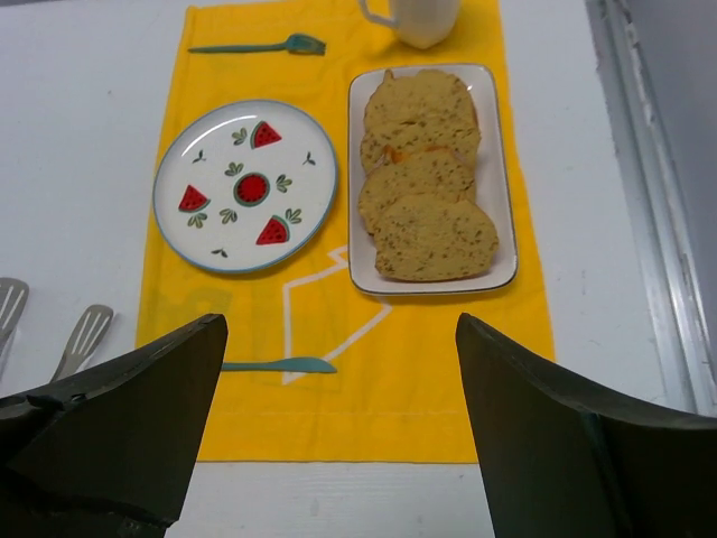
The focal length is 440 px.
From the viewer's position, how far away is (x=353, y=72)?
1.683 feet

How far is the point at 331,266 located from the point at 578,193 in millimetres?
262

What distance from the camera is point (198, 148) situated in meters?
0.503

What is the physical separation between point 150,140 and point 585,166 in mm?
493

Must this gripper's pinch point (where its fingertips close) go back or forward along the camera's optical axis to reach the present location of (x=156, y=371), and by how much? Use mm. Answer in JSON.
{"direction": "back", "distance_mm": 53}

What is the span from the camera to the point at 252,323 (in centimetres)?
44.1

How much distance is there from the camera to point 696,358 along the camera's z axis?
39.2cm

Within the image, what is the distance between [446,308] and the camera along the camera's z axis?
0.420m

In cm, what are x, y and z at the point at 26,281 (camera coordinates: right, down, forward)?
(-37.7, 0.7, 49.1)

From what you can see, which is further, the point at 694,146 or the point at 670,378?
the point at 694,146

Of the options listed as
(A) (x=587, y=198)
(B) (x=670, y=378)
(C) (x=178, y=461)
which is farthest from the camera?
(A) (x=587, y=198)

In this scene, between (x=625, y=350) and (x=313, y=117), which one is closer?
(x=625, y=350)

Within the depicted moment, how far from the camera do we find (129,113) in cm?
54.1

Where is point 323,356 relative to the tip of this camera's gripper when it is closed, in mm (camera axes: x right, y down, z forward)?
(-28, 62, 273)

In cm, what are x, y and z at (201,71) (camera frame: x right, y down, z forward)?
(-19.7, -25.6, 54.5)

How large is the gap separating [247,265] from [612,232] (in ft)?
1.203

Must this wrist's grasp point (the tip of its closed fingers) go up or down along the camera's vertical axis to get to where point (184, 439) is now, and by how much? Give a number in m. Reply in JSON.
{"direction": "down", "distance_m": 0.026}

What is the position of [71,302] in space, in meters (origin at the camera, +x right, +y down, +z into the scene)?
(-0.316, 0.029, 0.477)

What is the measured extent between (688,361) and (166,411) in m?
0.449

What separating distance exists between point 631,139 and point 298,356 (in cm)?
42.5

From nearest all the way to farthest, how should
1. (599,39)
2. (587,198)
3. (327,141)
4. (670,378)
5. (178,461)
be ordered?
(178,461), (670,378), (587,198), (327,141), (599,39)

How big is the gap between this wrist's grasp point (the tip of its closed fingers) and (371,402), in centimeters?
27.5

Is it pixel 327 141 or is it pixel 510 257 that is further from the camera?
pixel 327 141

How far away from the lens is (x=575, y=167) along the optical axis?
451 mm

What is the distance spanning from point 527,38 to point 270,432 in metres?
0.513

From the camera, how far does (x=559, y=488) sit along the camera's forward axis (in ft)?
0.258

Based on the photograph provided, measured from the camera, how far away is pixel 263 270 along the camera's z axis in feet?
1.493
